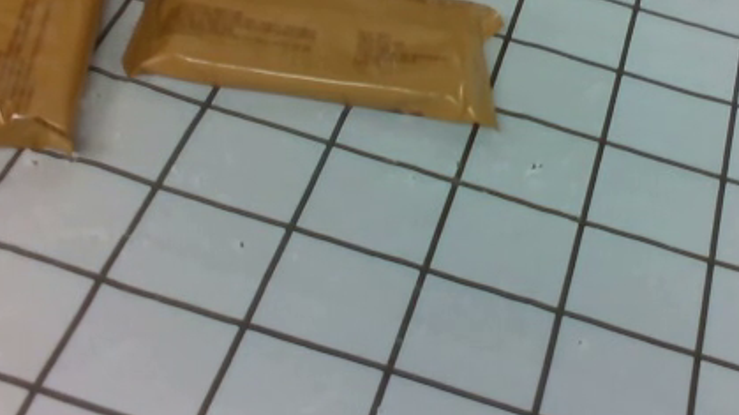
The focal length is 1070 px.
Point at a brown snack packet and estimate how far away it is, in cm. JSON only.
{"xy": [226, 27], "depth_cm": 39.4}
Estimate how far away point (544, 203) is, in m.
0.388
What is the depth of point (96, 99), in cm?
38.6
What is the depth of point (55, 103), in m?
0.361
